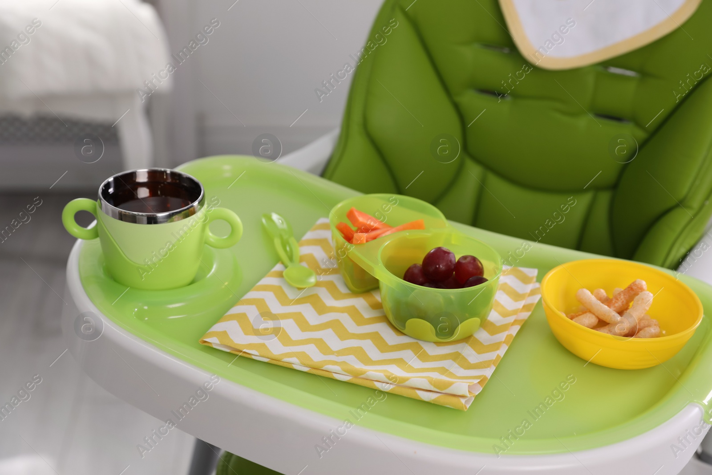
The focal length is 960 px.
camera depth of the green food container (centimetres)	74.7
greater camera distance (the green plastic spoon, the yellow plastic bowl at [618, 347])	green plastic spoon
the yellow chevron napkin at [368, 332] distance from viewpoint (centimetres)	70.8
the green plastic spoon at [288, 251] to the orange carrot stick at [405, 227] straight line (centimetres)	10.2
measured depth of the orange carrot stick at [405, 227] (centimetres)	77.6
